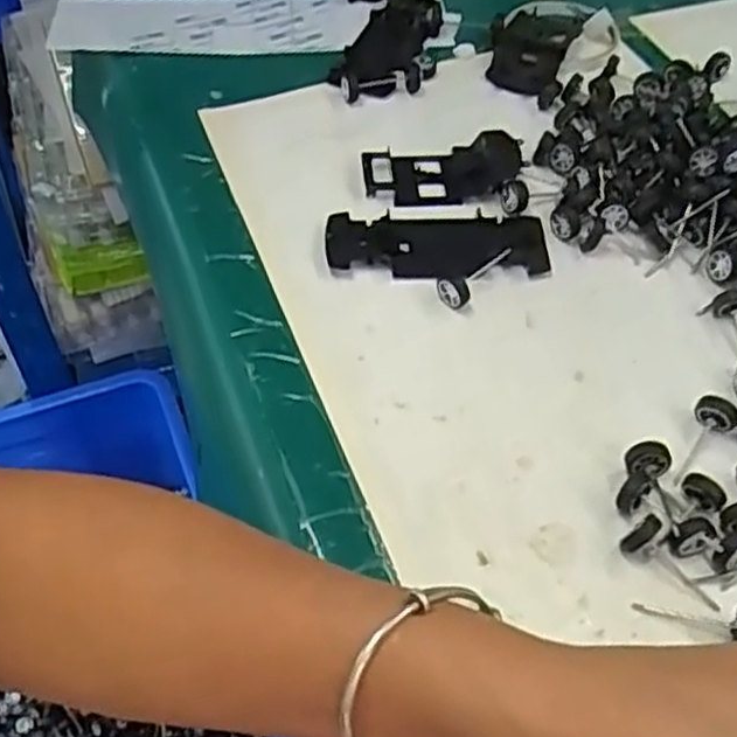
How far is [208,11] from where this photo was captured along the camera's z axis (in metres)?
0.658

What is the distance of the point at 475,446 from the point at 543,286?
4.65 inches

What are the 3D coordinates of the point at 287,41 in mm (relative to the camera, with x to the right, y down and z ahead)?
(-61, -244, 644)

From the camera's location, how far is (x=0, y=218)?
801 millimetres

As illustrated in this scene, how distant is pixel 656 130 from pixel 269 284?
0.263 metres

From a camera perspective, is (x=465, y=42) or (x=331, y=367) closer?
(x=331, y=367)

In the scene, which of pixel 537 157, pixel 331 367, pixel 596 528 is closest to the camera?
pixel 596 528

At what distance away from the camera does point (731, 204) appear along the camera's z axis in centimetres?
49.9

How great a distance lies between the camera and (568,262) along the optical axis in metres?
0.503

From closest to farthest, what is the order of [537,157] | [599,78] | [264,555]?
[264,555]
[537,157]
[599,78]

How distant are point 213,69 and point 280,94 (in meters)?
0.055

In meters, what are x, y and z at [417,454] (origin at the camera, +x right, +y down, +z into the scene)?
(0.023, 0.042, 0.419)

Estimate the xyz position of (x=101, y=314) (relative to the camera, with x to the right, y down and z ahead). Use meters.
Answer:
(-0.306, -0.061, 0.979)

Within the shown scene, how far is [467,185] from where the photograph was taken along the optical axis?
533mm

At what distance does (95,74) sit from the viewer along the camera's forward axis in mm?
627

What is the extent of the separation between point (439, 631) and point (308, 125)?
41.0 centimetres

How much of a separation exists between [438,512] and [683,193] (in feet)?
0.815

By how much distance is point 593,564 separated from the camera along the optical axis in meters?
0.384

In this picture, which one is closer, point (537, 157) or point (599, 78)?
point (537, 157)

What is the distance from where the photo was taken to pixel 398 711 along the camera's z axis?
25.0 centimetres

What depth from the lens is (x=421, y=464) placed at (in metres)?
0.417

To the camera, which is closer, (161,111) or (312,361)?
(312,361)

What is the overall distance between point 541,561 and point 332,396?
12.9cm
